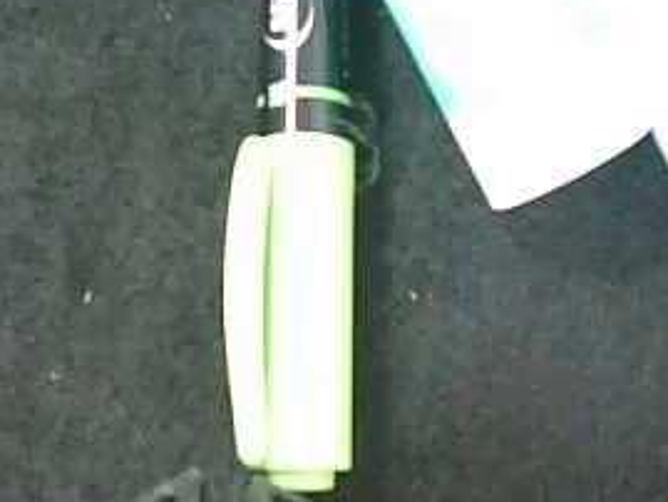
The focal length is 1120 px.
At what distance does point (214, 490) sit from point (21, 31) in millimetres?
64

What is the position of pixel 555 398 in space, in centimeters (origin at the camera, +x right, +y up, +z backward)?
(2.7, -1.8, -13.7)

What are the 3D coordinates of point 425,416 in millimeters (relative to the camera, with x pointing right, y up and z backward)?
(11, -20, -138)

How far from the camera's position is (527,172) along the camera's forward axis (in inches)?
5.10

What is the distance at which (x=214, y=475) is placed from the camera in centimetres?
13.7

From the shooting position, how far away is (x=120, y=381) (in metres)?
0.140

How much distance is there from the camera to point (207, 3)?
0.147 m

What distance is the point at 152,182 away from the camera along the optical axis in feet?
0.471

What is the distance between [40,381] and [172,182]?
0.030 meters

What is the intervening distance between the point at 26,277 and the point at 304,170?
1.53 inches

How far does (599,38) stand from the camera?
130mm

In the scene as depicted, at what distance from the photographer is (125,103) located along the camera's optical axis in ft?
0.477

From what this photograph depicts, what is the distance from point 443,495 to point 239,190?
0.146 ft

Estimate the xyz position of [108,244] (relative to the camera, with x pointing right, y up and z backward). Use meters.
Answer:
(-0.029, 0.001, -0.143)

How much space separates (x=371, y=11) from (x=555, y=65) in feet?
0.094

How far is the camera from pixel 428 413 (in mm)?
138

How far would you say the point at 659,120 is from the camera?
13.1cm
